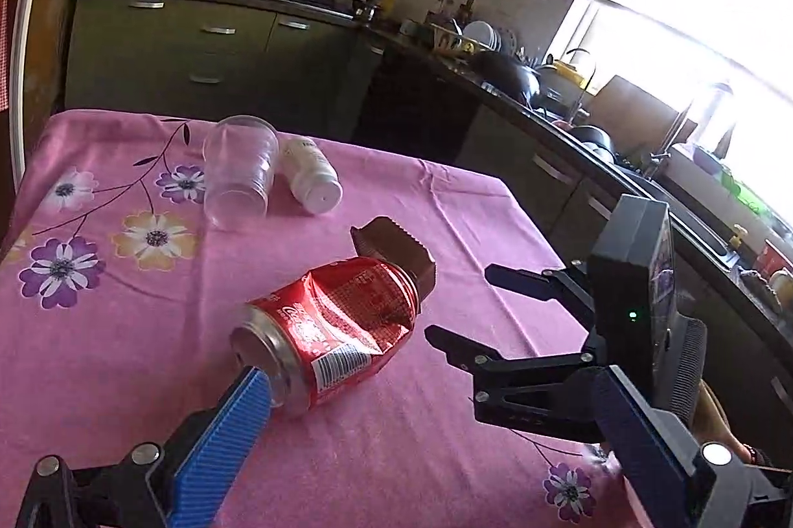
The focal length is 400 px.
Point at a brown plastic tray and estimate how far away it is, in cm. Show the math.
Position in the image: (398, 252)
Opposite edges: (362, 227), (435, 284)
Apparent size = sqrt((435 - 362)^2 + (284 - 227)^2) = 93 px
Physical size: about 6.7 cm
Depth = focal length * physical size / apparent size = 400 * 6.7 / 93 = 28.8 cm
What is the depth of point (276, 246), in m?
0.314
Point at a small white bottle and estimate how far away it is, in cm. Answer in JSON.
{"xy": [312, 175], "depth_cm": 35.1}
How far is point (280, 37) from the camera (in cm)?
140.1
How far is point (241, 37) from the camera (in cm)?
130.3
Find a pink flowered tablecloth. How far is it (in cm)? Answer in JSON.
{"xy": [109, 329], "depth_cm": 18.3}
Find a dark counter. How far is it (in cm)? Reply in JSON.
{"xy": [659, 175], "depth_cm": 117.2}
